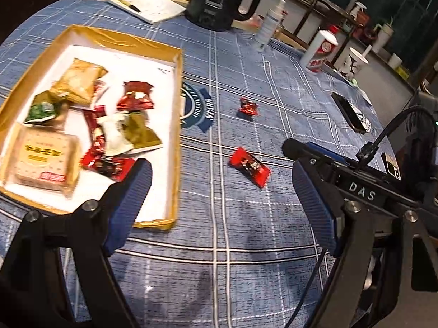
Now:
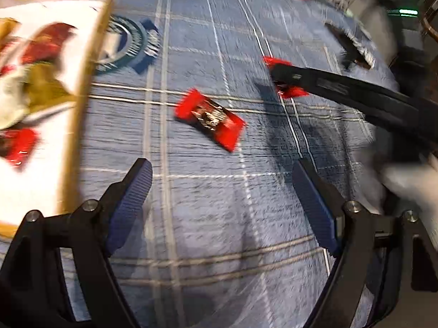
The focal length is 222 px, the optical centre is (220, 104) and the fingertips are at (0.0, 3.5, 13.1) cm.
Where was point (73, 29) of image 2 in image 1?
[152, 88]
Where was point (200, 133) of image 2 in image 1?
[243, 175]
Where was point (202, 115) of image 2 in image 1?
[246, 164]
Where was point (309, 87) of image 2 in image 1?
[313, 149]
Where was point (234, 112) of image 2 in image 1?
[264, 164]
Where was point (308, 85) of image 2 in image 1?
[313, 148]
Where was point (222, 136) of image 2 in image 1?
[256, 178]
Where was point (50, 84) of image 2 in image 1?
[147, 130]
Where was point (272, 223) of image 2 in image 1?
[284, 233]
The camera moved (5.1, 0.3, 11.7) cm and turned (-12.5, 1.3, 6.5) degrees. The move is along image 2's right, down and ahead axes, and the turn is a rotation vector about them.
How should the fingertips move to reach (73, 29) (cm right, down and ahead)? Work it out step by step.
Match in image 1: (152, 88)
Lens distortion: too large to triangulate
Depth by eye: about 20.7 cm
Right of the camera: about -17.4 cm
Down from the camera: about -8.8 cm
From the fingertips = (right, down, depth) - fingertips = (-17.4, -8.8, 20.7) - (0.0, 3.5, 13.1) = (-17.4, -12.3, 7.6) cm
Would the fingertips close on that exact spot? no
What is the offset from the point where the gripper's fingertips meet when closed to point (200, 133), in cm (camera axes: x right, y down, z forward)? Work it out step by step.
Match in image 1: (243, 175)
Lens distortion: small
With the camera's turn undone = (243, 175) rotated by (12.5, -1.3, -6.5) degrees = (242, 122)
Disparity in x = 242 - 200 = 42 px
Pixels from centre = 242 - 220 = 22 px
Depth = (focal length * move right - pixels from centre * move ahead) / disparity = (222 * 5.1 - 22 * 11.7) / 42 = (1132.2 - 257.4) / 42 = 874.8 / 42 = 20.8 cm
Right of the camera: about -2.0 cm
Down from the camera: about 2.8 cm
From the fingertips = (right, down, depth) - fingertips = (-2.0, 2.8, 20.8) - (0.0, 3.5, 13.1) = (-2.0, -0.7, 7.7) cm
Would the fingertips close on that exact spot? no
